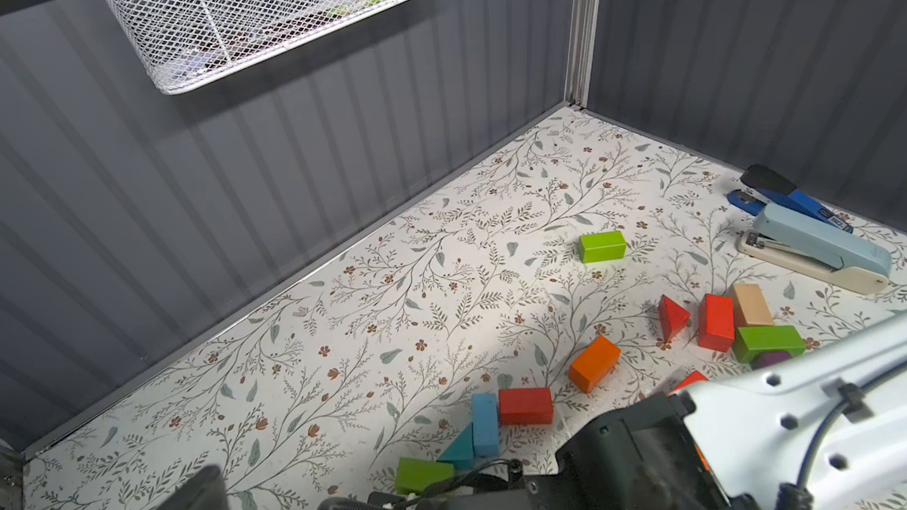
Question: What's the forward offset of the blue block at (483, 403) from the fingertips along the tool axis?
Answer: Roughly 28.6 cm.

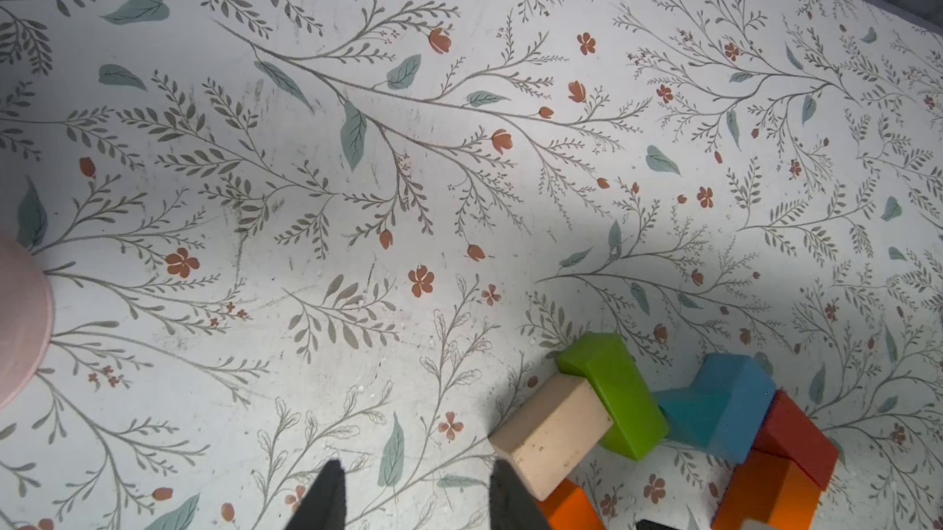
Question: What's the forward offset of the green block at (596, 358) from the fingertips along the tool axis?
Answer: Roughly 11.1 cm.

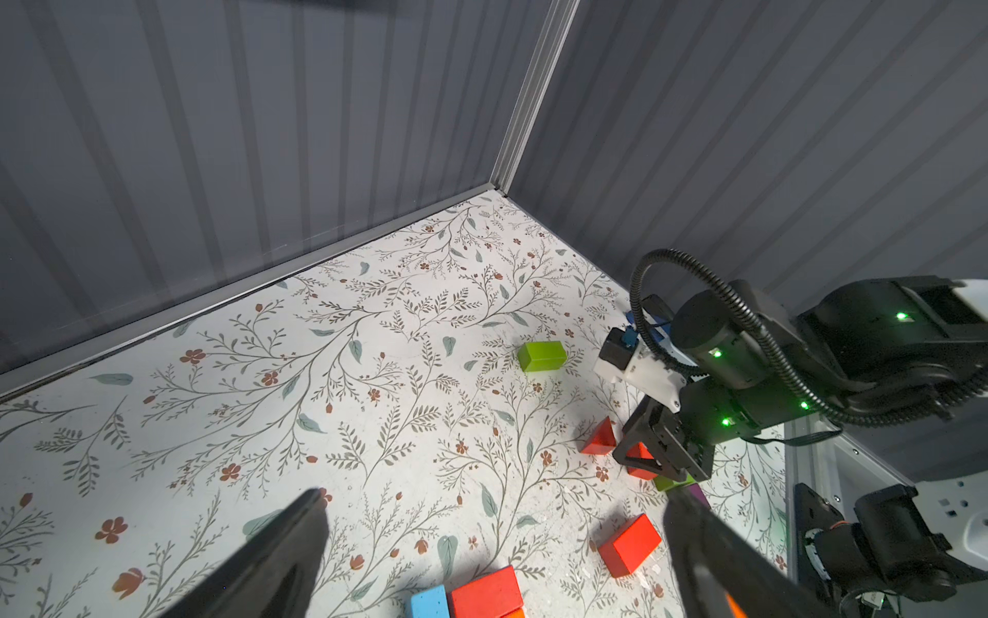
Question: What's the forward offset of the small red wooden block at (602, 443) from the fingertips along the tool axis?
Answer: Roughly 24.9 cm.

